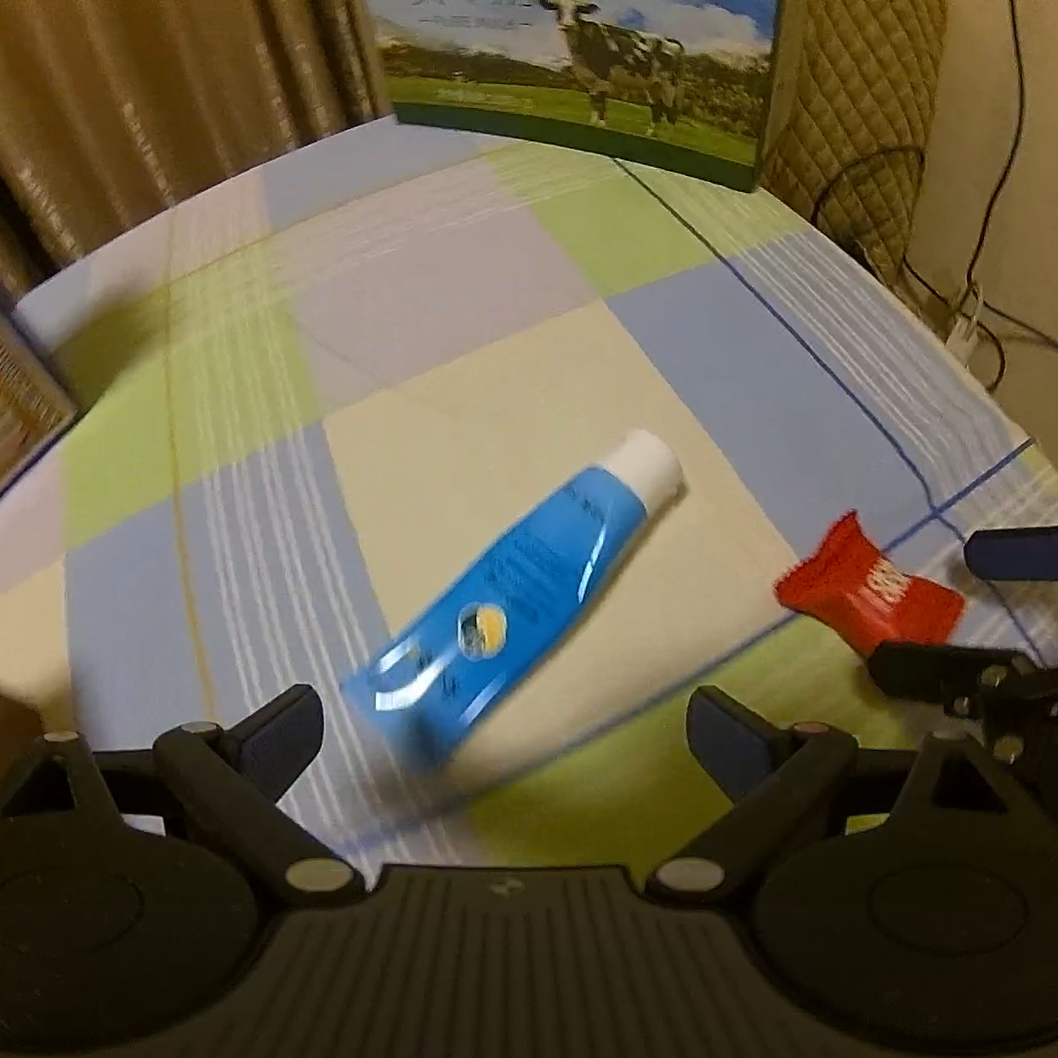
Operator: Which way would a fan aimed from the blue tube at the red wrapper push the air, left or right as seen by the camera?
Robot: right
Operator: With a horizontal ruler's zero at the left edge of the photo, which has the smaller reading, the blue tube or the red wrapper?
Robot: the blue tube
